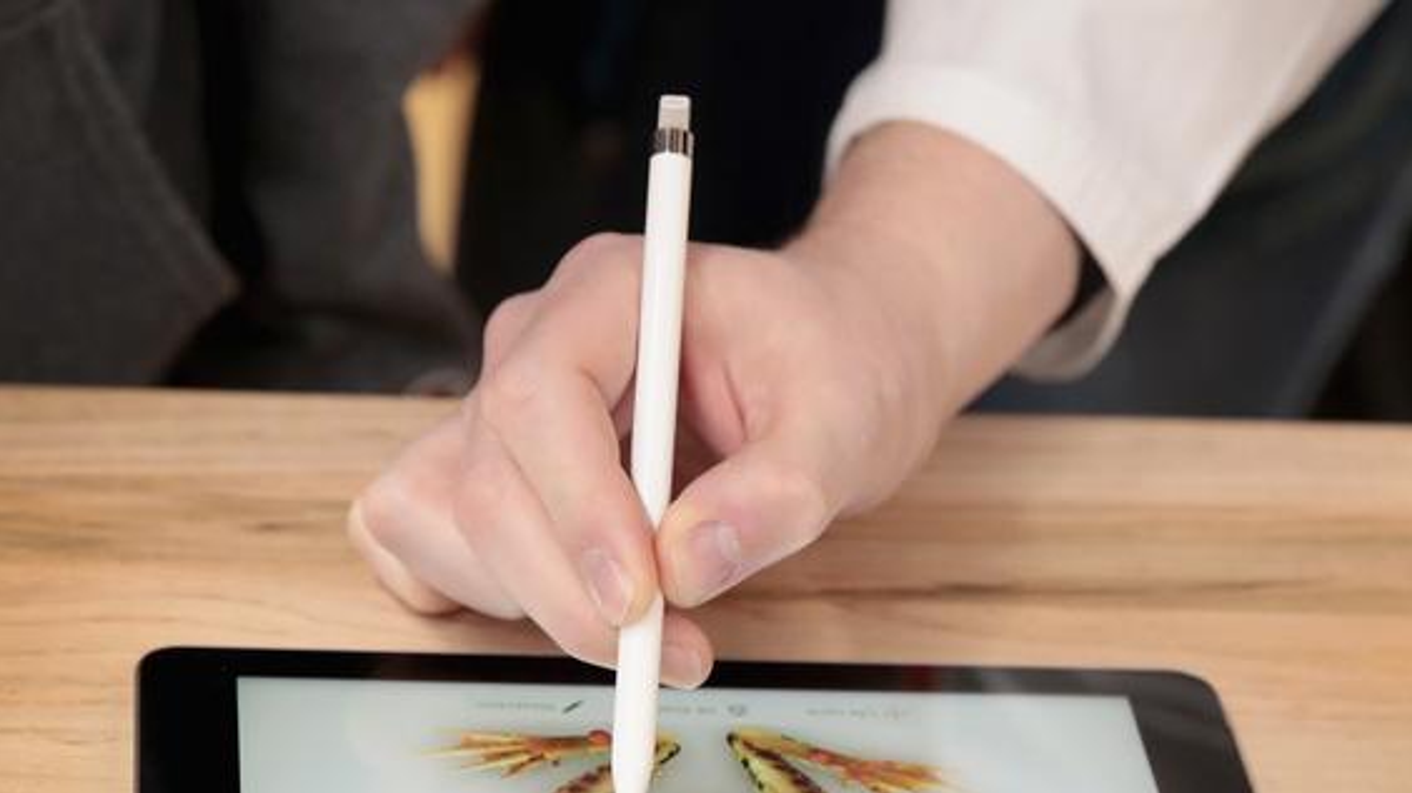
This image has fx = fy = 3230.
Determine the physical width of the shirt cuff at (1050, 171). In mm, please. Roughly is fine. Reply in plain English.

In reality, the shirt cuff at (1050, 171) is 86 millimeters wide.

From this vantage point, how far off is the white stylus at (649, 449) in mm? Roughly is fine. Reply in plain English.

Along the camera's viewing axis, the white stylus at (649, 449) is 669 millimeters out.

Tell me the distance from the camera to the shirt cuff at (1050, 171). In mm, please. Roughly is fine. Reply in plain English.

The camera is separated from the shirt cuff at (1050, 171) by 806 millimeters.

